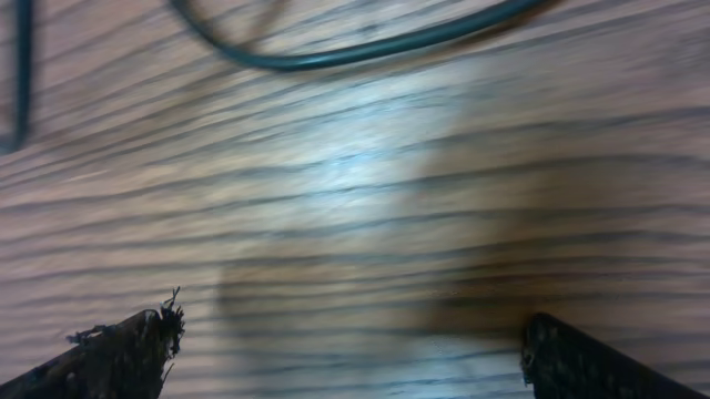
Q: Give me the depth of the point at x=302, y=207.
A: Approximately 11.0 centimetres.
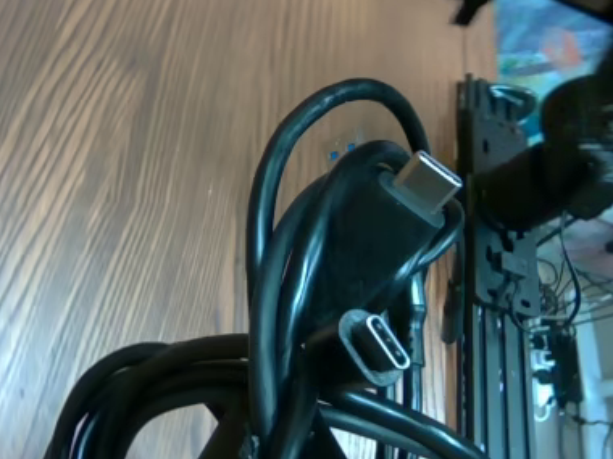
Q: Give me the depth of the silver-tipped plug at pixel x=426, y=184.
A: Approximately 12.0 centimetres.
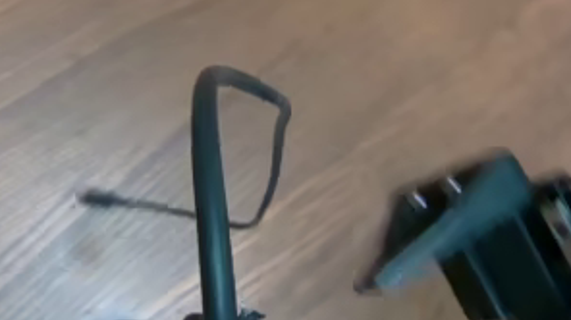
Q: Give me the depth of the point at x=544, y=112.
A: Approximately 71.7 centimetres.
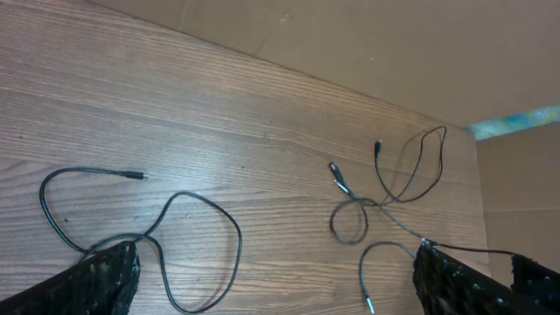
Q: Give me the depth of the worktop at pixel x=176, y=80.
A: Approximately 47.4 centimetres.
